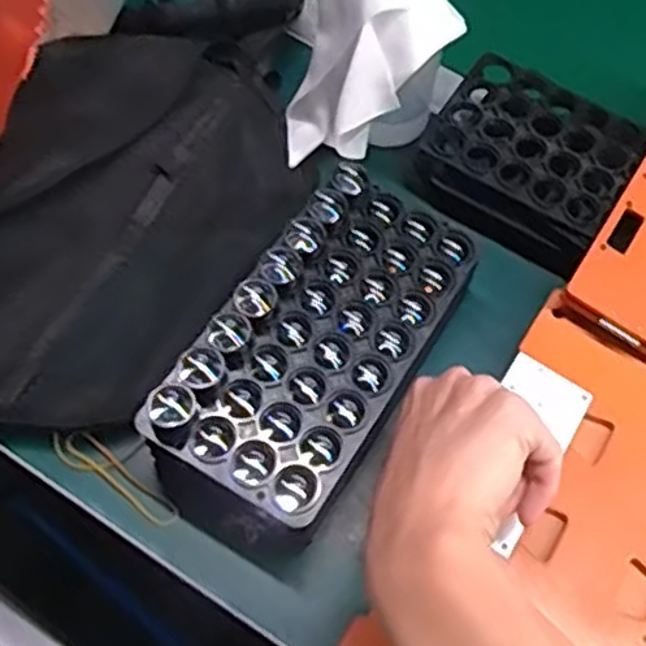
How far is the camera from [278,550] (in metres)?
0.434

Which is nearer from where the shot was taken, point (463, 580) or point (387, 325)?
point (463, 580)

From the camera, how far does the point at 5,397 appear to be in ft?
1.506

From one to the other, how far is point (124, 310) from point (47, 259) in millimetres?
55

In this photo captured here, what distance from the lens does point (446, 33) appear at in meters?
0.476

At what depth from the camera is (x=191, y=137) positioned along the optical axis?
1.724ft

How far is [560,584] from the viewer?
1.298ft

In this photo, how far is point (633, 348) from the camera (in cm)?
45.1

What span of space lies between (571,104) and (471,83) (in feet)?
0.227

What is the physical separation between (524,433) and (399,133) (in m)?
0.267

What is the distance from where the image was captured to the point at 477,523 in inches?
12.81

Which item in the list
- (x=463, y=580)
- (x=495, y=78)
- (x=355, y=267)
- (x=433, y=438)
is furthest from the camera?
(x=495, y=78)

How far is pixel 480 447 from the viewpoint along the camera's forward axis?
1.129 ft

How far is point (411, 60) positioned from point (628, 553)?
298 mm

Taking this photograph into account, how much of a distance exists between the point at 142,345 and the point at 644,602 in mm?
306

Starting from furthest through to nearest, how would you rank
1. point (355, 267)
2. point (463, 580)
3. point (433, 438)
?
point (355, 267), point (433, 438), point (463, 580)

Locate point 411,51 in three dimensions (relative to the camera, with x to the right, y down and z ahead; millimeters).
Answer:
(52, -159, 469)

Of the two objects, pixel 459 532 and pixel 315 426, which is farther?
pixel 315 426

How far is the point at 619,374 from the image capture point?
0.448 m

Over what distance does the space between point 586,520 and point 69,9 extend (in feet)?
1.558

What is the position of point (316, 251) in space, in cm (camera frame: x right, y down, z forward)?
(-0.3, -4.0, 45.4)

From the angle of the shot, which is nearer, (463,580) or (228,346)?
(463,580)

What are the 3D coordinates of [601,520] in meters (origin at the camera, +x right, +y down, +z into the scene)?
(0.144, 0.102, 0.412)
